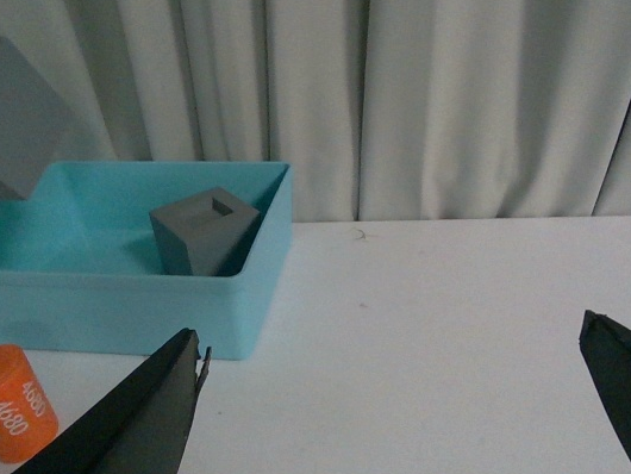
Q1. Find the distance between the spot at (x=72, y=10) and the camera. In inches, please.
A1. I'd estimate 20.7 in.

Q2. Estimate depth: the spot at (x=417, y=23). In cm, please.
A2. Approximately 49.1 cm.

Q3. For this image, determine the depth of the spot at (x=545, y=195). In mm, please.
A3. Somewhere near 631 mm.

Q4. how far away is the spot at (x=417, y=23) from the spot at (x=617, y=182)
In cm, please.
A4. About 35.2 cm apart.

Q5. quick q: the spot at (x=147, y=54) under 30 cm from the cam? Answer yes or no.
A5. no

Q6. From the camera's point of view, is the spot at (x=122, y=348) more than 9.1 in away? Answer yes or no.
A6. yes

